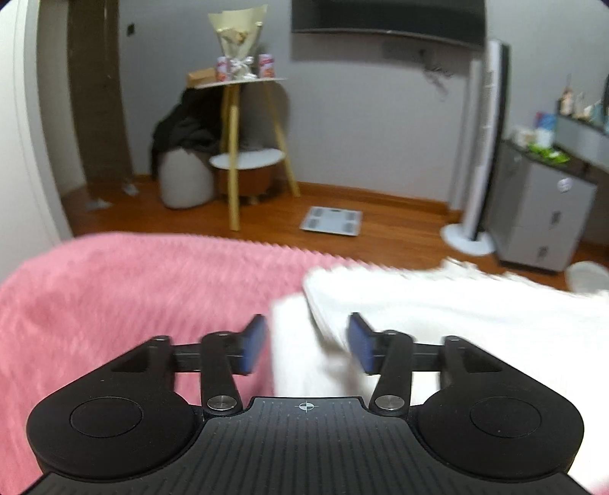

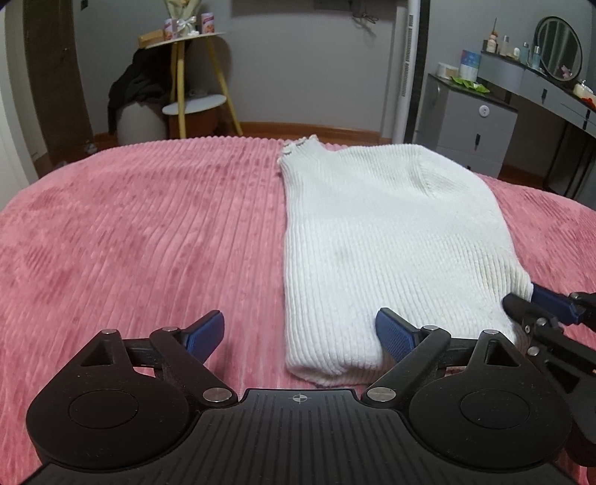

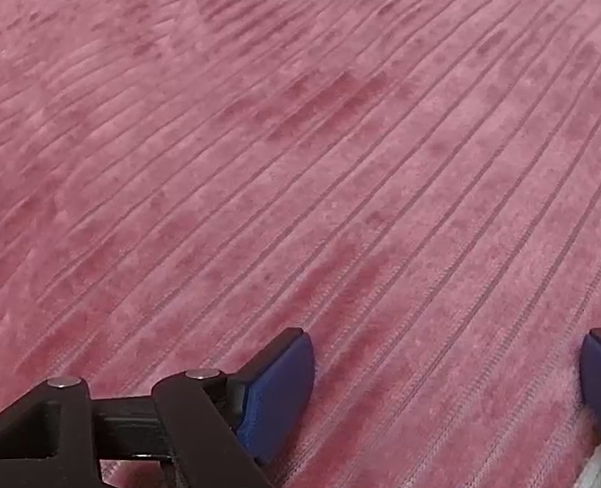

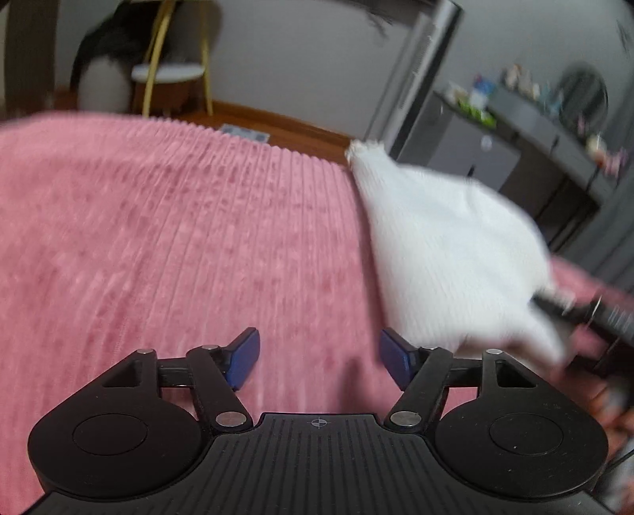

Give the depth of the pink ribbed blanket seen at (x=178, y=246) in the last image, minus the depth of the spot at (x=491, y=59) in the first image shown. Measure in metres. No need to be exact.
-0.5 m.
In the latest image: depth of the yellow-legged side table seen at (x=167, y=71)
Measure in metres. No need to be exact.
About 1.0 m.
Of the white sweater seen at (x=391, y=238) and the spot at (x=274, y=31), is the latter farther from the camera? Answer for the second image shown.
Yes.
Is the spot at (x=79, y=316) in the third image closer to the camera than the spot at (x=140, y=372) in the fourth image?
No.
